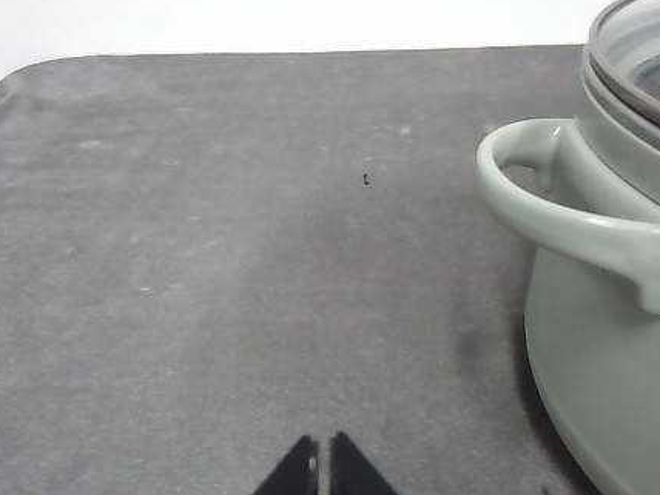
Between pixel (x=369, y=40) and the grey table seen at (x=130, y=304), what's closest to the camera?

The grey table seen at (x=130, y=304)

Distance of pixel (x=201, y=403) relative to pixel (x=369, y=40)?

51.4 centimeters

Which is closer: pixel (x=592, y=202), pixel (x=398, y=276)?

Pixel (x=592, y=202)

Please give distance of pixel (x=414, y=36) from the grey table seen at (x=130, y=304).

47.0 centimeters

hey which is further back, pixel (x=414, y=36) or pixel (x=182, y=423)

Pixel (x=414, y=36)

From the camera's viewpoint, is pixel (x=117, y=327) closer in than pixel (x=201, y=403)?

Nope

Estimate the distance that separates pixel (x=592, y=202) and pixel (x=117, y=327).

24.2 centimeters

